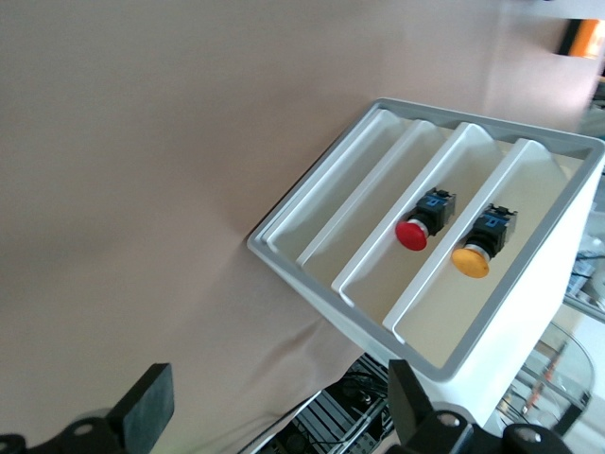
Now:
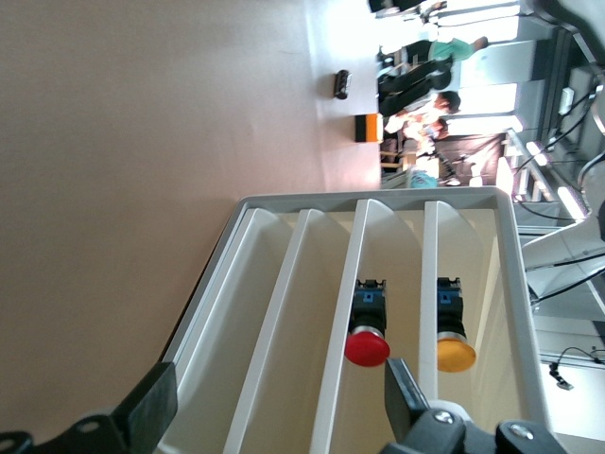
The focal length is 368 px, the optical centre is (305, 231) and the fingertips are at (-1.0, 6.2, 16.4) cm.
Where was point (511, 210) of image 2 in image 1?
[596, 166]
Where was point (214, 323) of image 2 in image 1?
[325, 185]
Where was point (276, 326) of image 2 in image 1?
[358, 201]
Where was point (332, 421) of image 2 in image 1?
[360, 264]
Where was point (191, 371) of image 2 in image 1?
[298, 212]
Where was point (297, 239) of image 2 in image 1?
[400, 143]
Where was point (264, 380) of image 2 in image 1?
[337, 231]
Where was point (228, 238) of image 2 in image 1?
[353, 128]
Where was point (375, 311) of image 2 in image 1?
[431, 213]
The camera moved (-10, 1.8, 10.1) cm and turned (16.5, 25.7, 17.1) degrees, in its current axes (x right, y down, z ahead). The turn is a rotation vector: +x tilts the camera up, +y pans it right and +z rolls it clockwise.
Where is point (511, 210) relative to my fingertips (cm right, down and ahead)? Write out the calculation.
Same point in image 1: (596, 166)
Lens distortion: small
With the camera's turn undone = (596, 166) rotated by (-16.5, -25.7, -17.1) degrees = (375, 231)
Parallax in x = 375 - 511 = -136 px
Pixels from centre = 375 - 305 = 70 px
Depth = (focal length * move right - pixels from centre * move ahead) / parallax = (368 * (-10) - 70 * 10.1) / (-136) = (-3680 - 707) / (-136) = -4387 / (-136) = 32.3 cm
Right of the camera ~ 18.3 cm
Down from the camera ~ -1.8 cm
Offset = (right, down, depth) - fingertips = (18.3, -1.8, 32.3) - (-1.0, 6.2, 16.4) = (19.3, -8.0, 15.9) cm
Between the fingers? no
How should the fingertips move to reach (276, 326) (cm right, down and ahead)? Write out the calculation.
Same point in image 1: (358, 201)
Lens distortion: small
With the camera's turn undone = (358, 201) rotated by (-16.5, -25.7, -17.1) degrees = (195, 320)
Parallax in x = 195 - 276 = -81 px
Pixels from centre = 195 - 305 = -110 px
Depth = (focal length * move right - pixels from centre * move ahead) / parallax = (368 * (-10) - (-110) * 10.1) / (-81) = (-3680 - (-1111)) / (-81) = -2569 / (-81) = 31.7 cm
Right of the camera = (x - centre x) * depth / focal length = (276 - 305) * 31.7 / 368 = -2.5 cm
Down from the camera = (y - centre y) * depth / focal length = (326 - 231) * 31.7 / 368 = 8.2 cm
Offset = (right, down, depth) - fingertips = (-2.5, 8.2, 31.7) - (-1.0, 6.2, 16.4) = (-1.5, 2.0, 15.3) cm
Between the fingers? no
